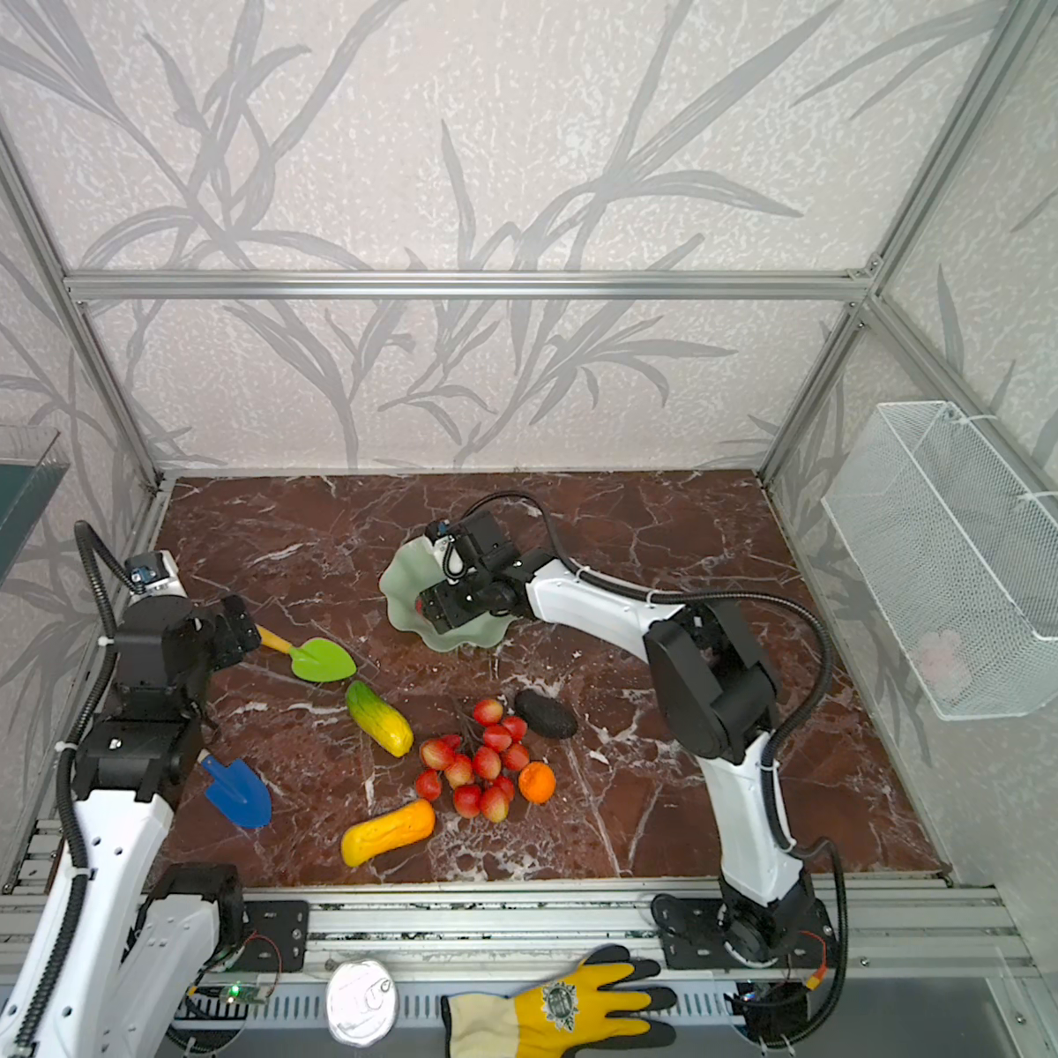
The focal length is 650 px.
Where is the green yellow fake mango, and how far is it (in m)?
(381, 722), 0.882 m
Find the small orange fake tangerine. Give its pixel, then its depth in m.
(537, 782), 0.835 m
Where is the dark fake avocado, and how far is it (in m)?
(547, 716), 0.883 m
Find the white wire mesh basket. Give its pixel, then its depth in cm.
(1016, 630), 61.3 cm
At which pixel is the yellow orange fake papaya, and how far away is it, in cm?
(380, 835), 79.2 cm
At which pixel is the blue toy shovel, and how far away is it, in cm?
(235, 786), 85.7 cm
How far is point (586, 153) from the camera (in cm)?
85.2
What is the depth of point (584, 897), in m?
0.793
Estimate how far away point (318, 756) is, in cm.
89.6
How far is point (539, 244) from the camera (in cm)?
94.2
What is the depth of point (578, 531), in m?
1.154
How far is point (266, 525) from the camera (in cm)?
116.5
